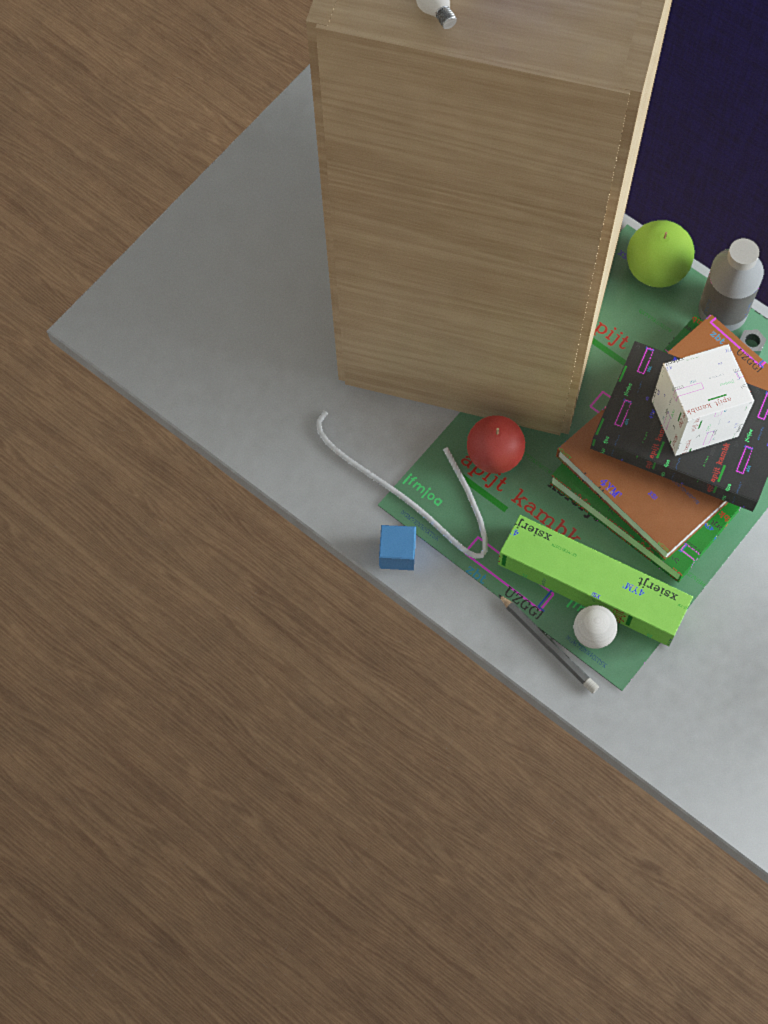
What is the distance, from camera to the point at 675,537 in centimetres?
164.1

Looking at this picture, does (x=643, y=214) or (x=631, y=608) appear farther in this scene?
(x=643, y=214)

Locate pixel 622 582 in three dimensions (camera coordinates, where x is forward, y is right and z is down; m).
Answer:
(1.631, 0.237, 0.070)

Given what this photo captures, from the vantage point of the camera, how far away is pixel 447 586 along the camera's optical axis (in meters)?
1.67

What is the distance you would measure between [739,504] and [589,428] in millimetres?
170

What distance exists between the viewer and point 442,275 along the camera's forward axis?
1.49 meters

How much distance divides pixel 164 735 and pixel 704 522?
1.19 m

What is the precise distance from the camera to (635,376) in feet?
5.51

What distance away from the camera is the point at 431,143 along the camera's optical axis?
1.30m

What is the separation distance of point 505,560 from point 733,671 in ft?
0.83

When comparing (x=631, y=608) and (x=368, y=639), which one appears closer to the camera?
(x=631, y=608)

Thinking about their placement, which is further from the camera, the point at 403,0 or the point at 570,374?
the point at 570,374

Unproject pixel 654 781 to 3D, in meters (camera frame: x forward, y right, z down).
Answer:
(1.595, 0.263, 0.262)

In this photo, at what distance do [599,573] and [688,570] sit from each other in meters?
0.10

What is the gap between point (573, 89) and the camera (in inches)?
47.02

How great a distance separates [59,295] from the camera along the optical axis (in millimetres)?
2886

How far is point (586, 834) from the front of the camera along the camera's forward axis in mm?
2521
